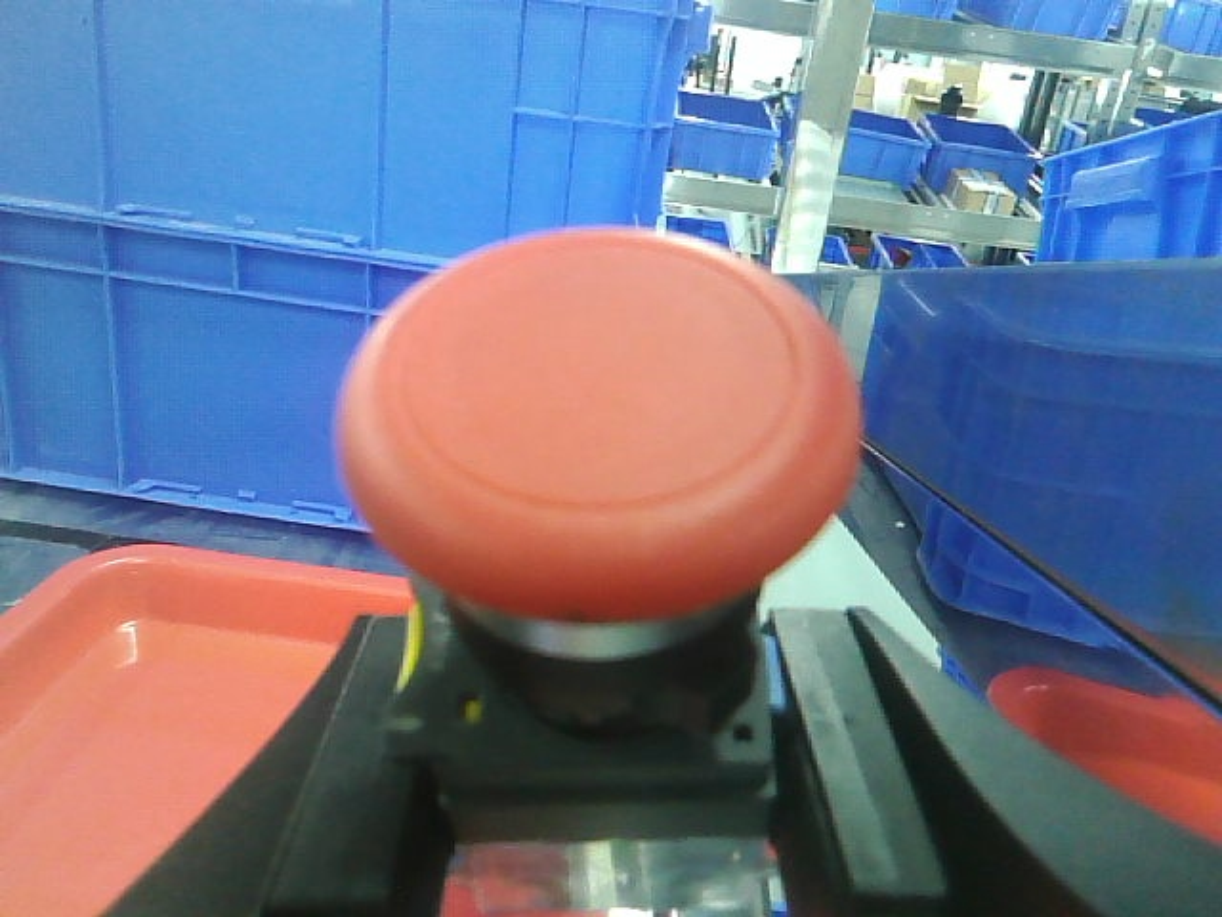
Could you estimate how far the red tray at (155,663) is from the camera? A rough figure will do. 17 inches
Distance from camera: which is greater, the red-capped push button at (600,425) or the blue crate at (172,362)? The blue crate
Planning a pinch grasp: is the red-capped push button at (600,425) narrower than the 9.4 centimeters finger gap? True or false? True
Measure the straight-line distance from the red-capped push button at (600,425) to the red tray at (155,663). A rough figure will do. 16 inches
